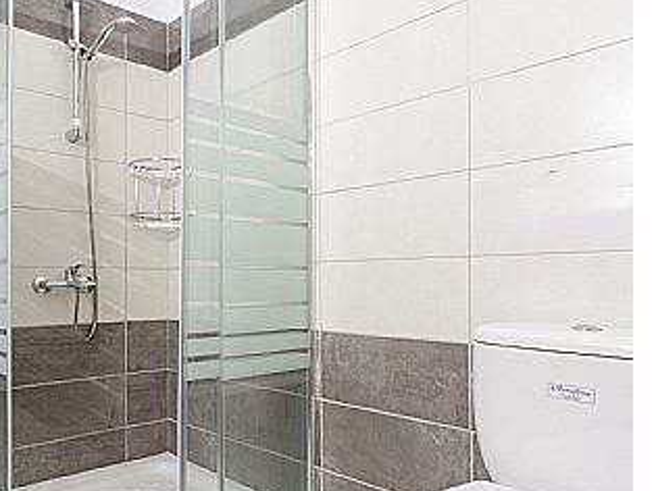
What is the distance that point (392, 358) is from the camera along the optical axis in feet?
5.30

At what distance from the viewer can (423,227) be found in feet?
5.11

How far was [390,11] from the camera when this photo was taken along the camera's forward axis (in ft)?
5.43

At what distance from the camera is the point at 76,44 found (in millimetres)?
2006

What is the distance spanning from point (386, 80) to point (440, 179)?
0.31m

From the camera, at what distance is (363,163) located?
1701mm

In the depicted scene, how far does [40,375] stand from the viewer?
1.87 meters

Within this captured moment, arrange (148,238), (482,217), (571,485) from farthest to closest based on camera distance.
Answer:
(148,238) → (482,217) → (571,485)

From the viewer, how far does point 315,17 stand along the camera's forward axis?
1849 millimetres

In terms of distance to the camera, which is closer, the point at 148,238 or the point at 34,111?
the point at 34,111

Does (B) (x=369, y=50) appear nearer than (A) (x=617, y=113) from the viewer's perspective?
No

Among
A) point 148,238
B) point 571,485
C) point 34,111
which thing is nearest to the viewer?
point 571,485

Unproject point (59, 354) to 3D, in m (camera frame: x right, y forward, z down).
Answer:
(-0.84, 1.93, 0.34)

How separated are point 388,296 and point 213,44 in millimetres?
817

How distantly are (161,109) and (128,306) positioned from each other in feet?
2.30

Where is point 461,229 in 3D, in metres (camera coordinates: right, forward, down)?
(0.30, 1.49, -0.03)

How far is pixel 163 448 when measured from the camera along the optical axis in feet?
7.07

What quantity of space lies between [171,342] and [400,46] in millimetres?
1235

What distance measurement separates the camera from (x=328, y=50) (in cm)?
181

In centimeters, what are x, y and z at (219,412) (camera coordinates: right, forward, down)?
(-29, 168, 45)

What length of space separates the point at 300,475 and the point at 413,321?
590mm

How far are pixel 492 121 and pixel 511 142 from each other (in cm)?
7

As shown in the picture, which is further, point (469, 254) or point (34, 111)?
point (34, 111)
